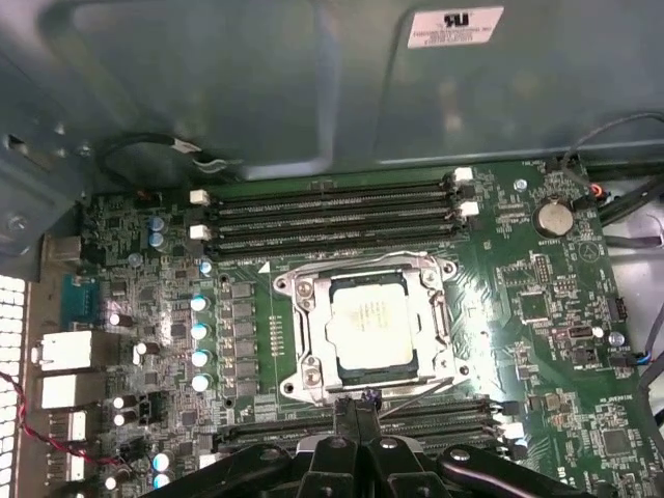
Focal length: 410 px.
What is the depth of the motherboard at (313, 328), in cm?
22.3
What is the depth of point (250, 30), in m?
0.138
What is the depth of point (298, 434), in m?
0.212
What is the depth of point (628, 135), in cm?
23.7
